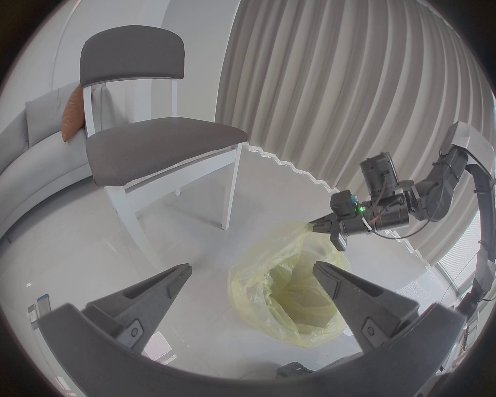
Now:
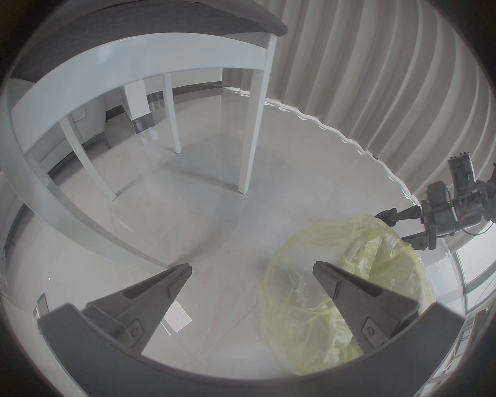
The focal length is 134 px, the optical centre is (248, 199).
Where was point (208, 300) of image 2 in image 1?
[198, 301]
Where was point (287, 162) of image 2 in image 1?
[260, 206]
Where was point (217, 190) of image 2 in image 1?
[206, 226]
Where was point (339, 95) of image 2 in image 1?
[309, 144]
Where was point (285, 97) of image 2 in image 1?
[265, 145]
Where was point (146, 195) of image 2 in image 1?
[153, 226]
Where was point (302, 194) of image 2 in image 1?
[269, 230]
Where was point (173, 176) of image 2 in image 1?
[174, 214]
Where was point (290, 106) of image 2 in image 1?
[269, 153]
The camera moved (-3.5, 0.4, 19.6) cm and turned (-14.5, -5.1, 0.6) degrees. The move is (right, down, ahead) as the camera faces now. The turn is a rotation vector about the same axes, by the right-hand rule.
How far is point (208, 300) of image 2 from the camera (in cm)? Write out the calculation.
In image 1: (198, 301)
Lens distortion: too large to triangulate
Depth by eye ≈ 26.2 cm
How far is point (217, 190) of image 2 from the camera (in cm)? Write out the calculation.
In image 1: (206, 226)
Lens distortion: small
With the camera's turn undone = (206, 226) rotated by (14.5, 5.1, -0.6) degrees = (220, 192)
Shift in x = 220 - 217 = 3 px, too small to triangulate
Depth by eye ≈ 45.5 cm
